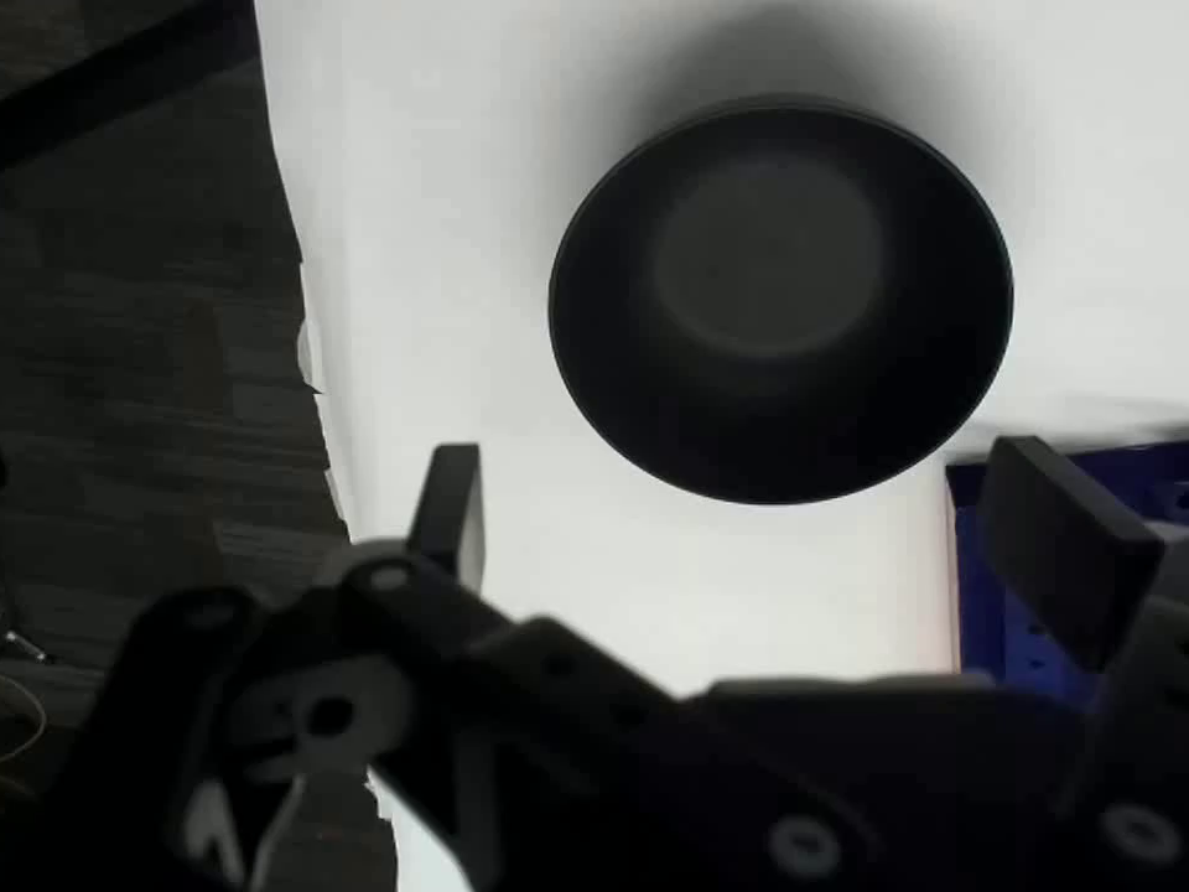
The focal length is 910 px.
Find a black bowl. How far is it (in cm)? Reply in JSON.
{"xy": [783, 276], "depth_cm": 41.6}
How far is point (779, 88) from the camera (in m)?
0.386
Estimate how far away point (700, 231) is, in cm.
40.8
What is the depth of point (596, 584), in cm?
54.4
